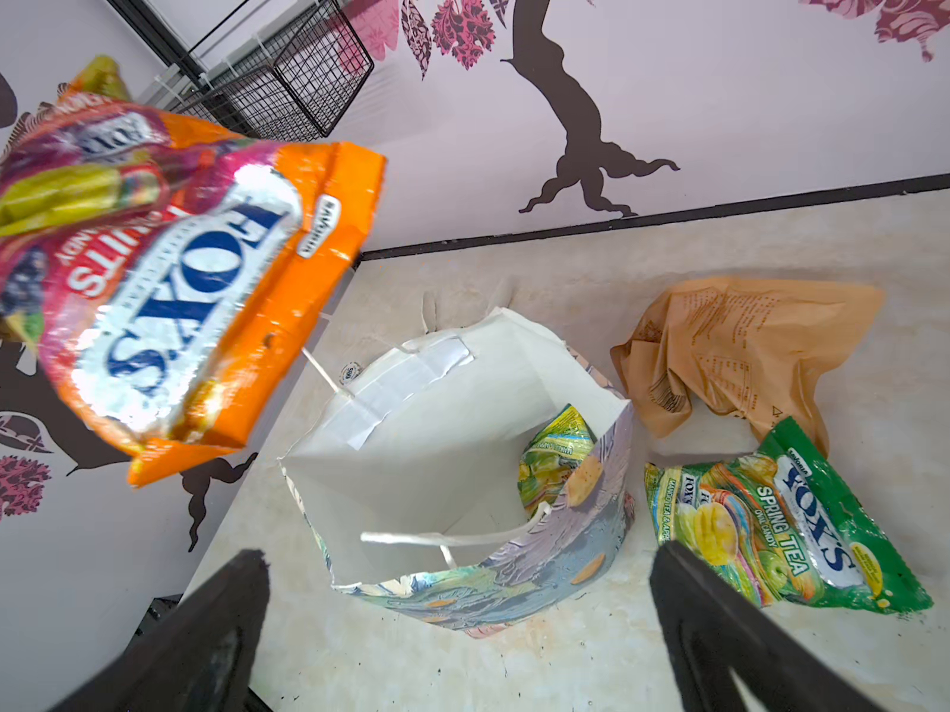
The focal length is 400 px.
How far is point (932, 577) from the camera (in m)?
0.294
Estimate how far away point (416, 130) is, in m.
0.666
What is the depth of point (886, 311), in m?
0.395
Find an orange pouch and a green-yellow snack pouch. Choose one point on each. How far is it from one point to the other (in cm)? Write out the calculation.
Orange pouch: pixel (160, 250), depth ≈ 13.4 cm
Green-yellow snack pouch: pixel (766, 512), depth ≈ 33.0 cm
Difference in the image plane ≈ 39.1 cm
Depth difference = 33.0 − 13.4 = 19.6 cm
Total distance = √(difference in the image plane² + depth difference²) = √(39.1² + 19.6²) = 43.7 cm
